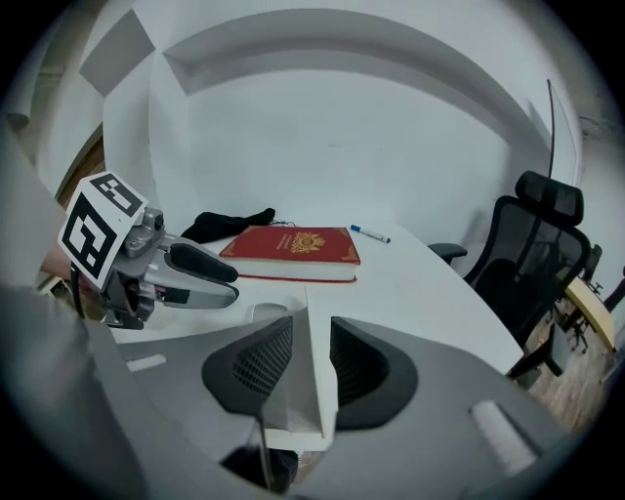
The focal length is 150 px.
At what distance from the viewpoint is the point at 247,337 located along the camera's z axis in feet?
0.235

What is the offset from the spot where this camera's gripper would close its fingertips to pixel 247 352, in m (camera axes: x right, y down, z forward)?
(-0.024, -0.002, -0.047)

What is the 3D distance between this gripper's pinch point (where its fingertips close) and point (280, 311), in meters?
0.126

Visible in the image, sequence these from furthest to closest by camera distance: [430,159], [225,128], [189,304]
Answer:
1. [430,159]
2. [225,128]
3. [189,304]

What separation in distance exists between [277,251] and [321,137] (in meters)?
0.414

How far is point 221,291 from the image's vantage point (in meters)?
0.136

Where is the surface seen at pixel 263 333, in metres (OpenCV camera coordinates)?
(-0.029, 0.052, 0.079)

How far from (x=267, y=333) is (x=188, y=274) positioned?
0.351 feet

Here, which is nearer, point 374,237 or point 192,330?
point 192,330

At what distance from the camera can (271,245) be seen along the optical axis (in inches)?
11.89

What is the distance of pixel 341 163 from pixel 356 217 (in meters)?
0.213

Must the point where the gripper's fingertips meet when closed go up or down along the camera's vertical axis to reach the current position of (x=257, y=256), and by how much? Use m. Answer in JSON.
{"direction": "up", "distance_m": 0.035}

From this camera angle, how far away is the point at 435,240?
2.015 feet

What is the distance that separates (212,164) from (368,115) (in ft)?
1.917

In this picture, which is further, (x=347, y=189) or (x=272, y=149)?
(x=347, y=189)

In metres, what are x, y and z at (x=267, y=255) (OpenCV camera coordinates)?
(-0.083, 0.016, 0.268)

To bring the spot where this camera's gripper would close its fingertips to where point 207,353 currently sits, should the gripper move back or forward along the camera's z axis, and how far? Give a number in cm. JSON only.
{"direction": "back", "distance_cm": 5.5}

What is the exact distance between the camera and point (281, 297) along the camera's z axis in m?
0.241

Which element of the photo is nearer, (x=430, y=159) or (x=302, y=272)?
(x=302, y=272)

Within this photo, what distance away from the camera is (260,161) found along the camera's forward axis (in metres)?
0.461

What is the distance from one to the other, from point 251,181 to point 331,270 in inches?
17.57

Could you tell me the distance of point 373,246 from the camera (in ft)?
1.293

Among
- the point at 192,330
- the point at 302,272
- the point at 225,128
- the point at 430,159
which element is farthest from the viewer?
the point at 430,159

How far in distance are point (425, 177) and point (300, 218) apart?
53.6 cm

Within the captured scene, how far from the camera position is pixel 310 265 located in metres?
0.259

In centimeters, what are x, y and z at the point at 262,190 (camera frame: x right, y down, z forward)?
(-18.3, -20.7, 51.2)

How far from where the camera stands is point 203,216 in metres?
0.464
